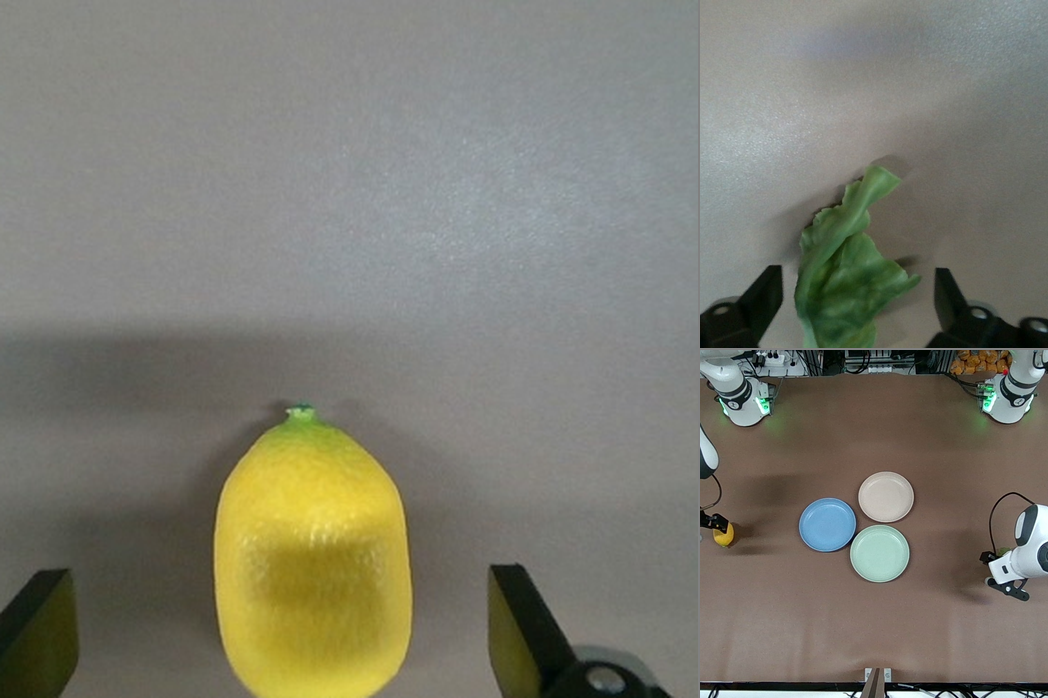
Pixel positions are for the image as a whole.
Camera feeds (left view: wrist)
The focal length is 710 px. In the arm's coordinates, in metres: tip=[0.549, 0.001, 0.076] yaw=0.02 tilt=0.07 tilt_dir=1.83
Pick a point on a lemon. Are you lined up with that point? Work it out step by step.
Lemon: at (313, 561)
Going straight down, the gripper lands at: (289, 540)
Error right in the picture ≈ 0.006 m
Error up in the picture ≈ -0.006 m
Picture right, in the arm's axes = (cos(yaw), sin(yaw)) = (cos(0.02), sin(0.02)) = (1.000, 0.020)
Picture up, in the arm's axes = (-sin(yaw), cos(yaw)) = (-0.020, 1.000)
Move = error right · picture right + error up · picture up = 0.006 · (1.000, 0.020) + (-0.006) · (-0.020, 1.000) = (0.006, -0.006) m
Goal = tip + move = (0.549, 0.001) + (0.006, -0.006) = (0.555, -0.005) m
Length of the move = √(0.006² + (-0.006)²) = 0.008 m
Lined up (within 0.02 m)? 0.008 < 0.02, so yes
